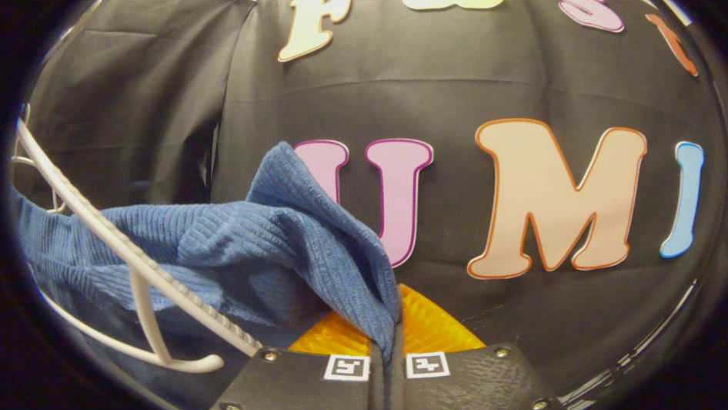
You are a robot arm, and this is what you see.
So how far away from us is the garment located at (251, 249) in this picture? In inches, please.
roughly 4.0 in
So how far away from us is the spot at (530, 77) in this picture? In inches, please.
roughly 12.4 in
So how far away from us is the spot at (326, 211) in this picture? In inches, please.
roughly 4.2 in
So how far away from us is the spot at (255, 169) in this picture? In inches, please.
roughly 23.9 in
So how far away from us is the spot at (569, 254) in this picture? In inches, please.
roughly 12.4 in
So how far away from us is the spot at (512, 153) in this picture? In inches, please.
roughly 12.9 in
